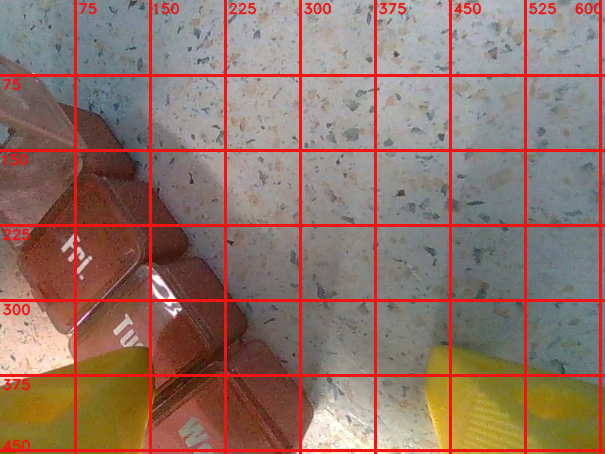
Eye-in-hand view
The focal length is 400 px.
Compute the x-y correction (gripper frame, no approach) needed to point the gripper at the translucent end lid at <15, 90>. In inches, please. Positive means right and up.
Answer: [-2.7, 2.3]
